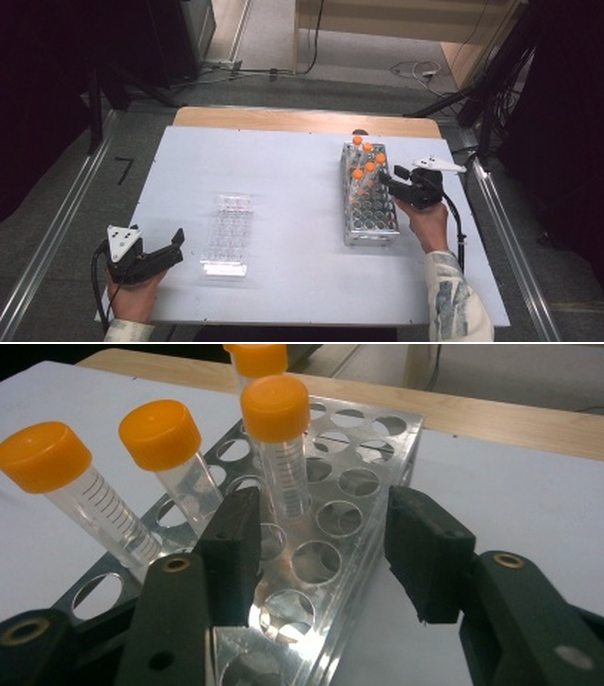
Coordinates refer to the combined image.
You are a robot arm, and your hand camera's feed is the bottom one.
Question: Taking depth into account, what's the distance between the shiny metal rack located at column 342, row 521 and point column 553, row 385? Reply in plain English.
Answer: That's roughly 1.901 m.

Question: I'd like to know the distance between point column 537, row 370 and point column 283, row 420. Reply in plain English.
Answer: roughly 2.051 m

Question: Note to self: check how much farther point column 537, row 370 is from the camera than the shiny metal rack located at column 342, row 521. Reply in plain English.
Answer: Point column 537, row 370 is 1.446 m farther back.

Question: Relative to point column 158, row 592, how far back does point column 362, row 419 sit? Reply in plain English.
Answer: Roughly 0.115 m.

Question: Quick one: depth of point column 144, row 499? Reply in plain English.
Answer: Point column 144, row 499 sits about 0.258 m away.

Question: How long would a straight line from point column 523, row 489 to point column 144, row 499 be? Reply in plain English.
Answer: 0.298 m

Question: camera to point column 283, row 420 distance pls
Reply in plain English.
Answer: That's 0.095 m.

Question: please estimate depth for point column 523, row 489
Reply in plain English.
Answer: Roughly 0.227 m from the viewpoint.

